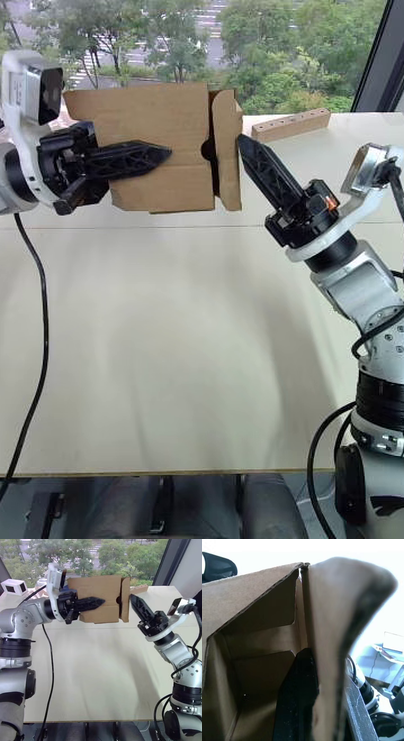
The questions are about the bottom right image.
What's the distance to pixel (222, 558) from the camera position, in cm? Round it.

~82 cm

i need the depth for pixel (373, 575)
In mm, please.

~63 mm

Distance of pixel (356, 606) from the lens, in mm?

~67 mm

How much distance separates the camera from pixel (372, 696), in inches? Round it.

~13 in

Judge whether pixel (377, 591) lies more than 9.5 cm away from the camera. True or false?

false

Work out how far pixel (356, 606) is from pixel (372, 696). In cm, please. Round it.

~32 cm

